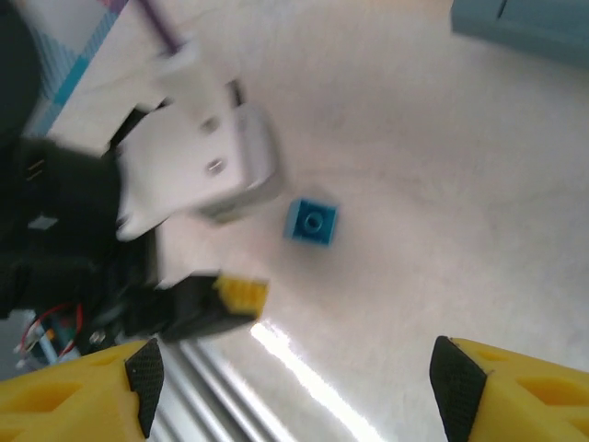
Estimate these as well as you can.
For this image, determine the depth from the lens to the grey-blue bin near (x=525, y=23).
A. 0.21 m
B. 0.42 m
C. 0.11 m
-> A.
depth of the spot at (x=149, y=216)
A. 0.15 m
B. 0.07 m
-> A.
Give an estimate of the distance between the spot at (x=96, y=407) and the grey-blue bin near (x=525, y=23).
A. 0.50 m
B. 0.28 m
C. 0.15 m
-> B.
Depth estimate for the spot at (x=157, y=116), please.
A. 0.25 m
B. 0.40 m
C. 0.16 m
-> C.
